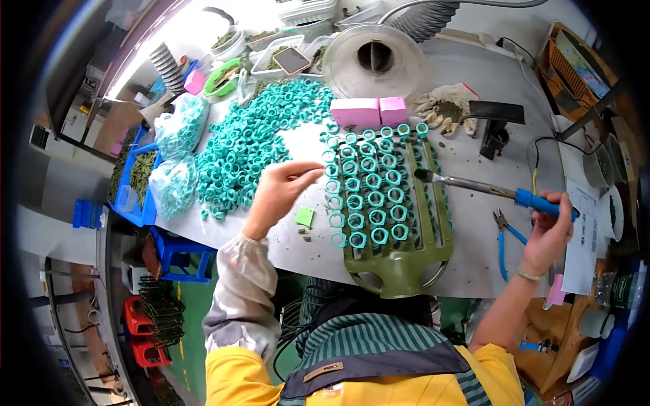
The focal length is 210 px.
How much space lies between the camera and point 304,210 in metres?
0.465

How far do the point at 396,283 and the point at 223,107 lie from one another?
79.1 centimetres

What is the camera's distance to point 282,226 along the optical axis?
1.553 feet

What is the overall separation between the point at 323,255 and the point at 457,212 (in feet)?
0.982

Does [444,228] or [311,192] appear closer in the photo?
[444,228]

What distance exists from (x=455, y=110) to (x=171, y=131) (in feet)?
2.805

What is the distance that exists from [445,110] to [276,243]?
0.520 m

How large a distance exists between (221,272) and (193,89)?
0.962 meters

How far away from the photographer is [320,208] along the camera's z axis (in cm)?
45.5

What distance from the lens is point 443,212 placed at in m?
0.345

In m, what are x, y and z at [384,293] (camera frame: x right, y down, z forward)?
(0.086, 0.140, 0.337)

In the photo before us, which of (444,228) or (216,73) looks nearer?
(444,228)

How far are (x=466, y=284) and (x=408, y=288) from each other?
0.501ft

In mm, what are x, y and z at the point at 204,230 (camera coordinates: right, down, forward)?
(-398, 52, 544)

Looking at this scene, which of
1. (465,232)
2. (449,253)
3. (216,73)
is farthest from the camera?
(216,73)

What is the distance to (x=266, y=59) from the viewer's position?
2.101 ft

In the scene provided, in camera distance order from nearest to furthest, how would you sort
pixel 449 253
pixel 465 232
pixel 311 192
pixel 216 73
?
pixel 449 253
pixel 465 232
pixel 311 192
pixel 216 73

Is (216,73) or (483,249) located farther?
(216,73)

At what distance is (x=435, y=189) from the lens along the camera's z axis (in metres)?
0.359

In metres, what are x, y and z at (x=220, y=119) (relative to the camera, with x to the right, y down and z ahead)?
(-0.412, -0.337, 0.615)

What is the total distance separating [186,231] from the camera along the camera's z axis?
55.4cm

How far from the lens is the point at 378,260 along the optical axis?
35.5 cm

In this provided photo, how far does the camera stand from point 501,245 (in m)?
0.336
